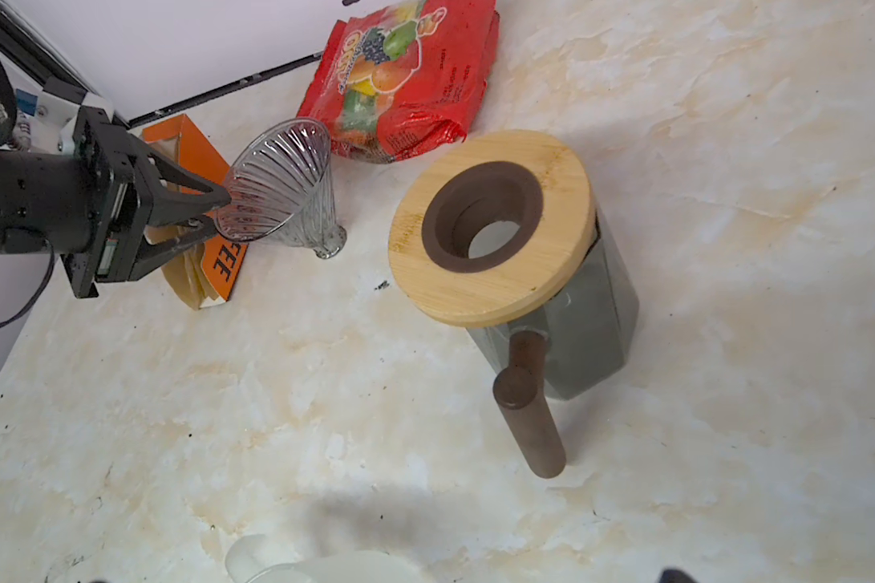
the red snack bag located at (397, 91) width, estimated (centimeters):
18.7
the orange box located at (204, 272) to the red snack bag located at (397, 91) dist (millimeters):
220
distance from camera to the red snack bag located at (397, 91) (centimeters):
45.1
